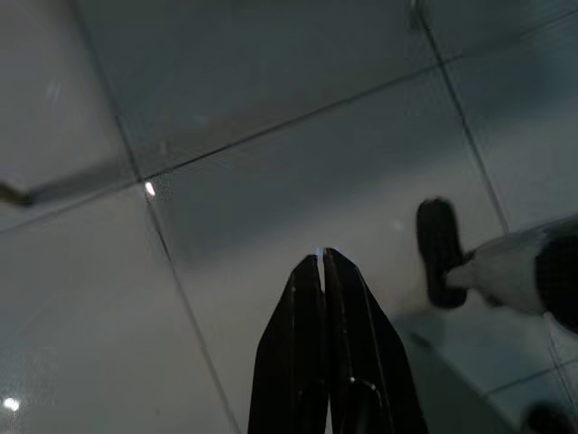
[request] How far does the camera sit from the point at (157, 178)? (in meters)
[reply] 0.679 m
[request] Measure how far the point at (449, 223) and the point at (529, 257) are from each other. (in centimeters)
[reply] 27.2 cm
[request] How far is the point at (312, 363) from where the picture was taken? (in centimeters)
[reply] 7.1 cm
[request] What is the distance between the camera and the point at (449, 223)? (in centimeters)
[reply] 66.5 cm
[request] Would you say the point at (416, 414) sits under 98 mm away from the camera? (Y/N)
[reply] Y
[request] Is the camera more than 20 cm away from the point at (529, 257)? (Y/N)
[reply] Y
